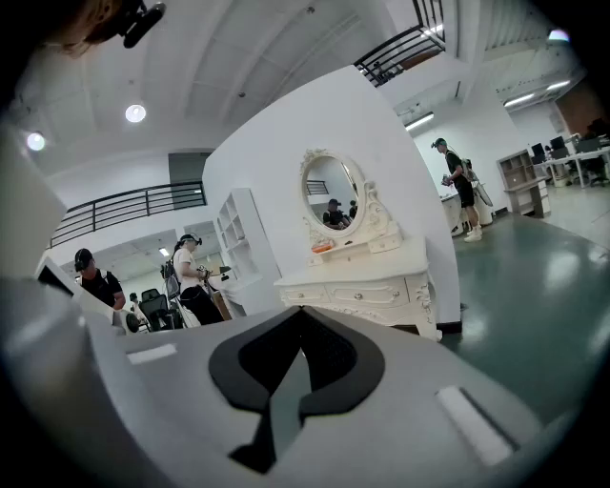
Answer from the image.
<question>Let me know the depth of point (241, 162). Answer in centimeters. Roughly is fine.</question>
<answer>around 180 centimeters</answer>
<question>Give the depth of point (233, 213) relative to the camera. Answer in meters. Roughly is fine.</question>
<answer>around 1.78 meters</answer>
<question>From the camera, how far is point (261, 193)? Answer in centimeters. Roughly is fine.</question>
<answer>around 164 centimeters</answer>
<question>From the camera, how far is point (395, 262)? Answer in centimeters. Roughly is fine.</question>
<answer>around 54 centimeters</answer>
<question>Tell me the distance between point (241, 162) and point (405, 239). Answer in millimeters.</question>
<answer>around 2131 millimeters</answer>
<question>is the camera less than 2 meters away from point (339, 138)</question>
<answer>yes</answer>
